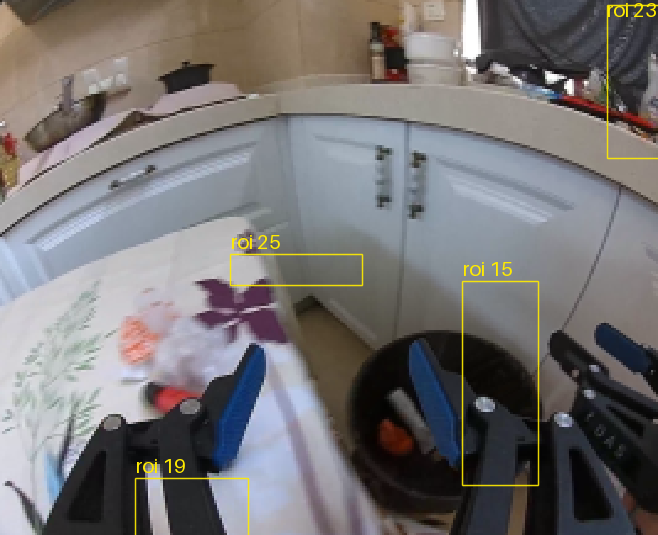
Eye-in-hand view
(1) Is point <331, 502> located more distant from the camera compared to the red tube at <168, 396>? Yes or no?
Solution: no
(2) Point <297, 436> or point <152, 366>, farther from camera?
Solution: Point <152, 366> sits farther back.
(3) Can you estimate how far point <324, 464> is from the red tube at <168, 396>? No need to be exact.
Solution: That's roughly 107 millimetres.
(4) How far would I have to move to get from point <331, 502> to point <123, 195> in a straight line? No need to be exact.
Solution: approx 696 millimetres
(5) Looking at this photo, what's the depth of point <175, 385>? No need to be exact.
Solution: About 164 millimetres from the camera.
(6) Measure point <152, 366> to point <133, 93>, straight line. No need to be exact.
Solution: I'd say 1151 millimetres.
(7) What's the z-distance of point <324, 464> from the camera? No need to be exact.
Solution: It's roughly 136 millimetres from the lens.
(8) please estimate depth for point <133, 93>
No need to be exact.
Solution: Approximately 786 millimetres.
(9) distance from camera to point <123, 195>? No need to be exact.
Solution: Roughly 529 millimetres from the viewpoint.
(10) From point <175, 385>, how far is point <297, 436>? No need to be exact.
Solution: roughly 89 millimetres
